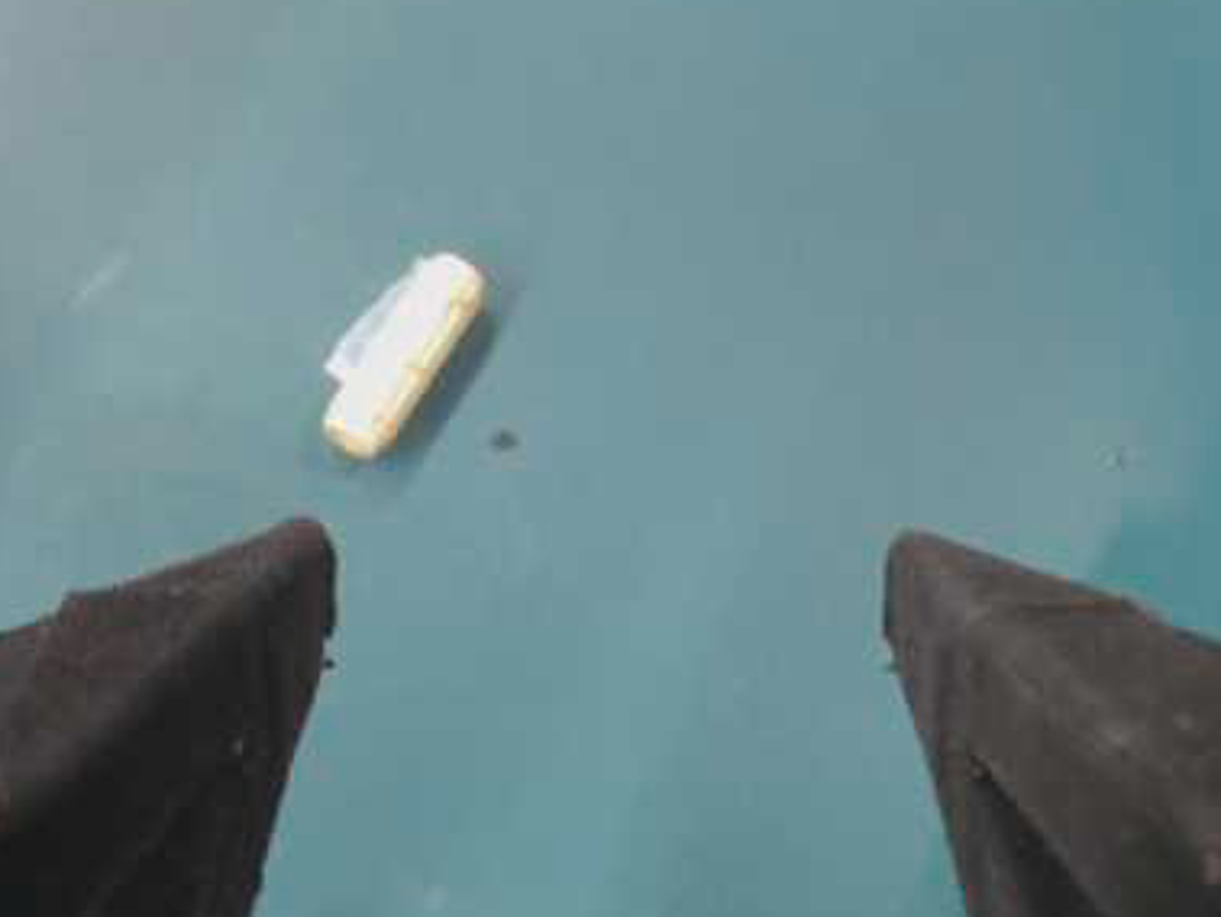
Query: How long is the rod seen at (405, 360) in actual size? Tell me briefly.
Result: The estimated length of the rod seen at (405, 360) is 27 millimetres.
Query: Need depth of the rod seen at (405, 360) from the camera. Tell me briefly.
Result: From the viewpoint of this photo, the rod seen at (405, 360) is 240 millimetres away.
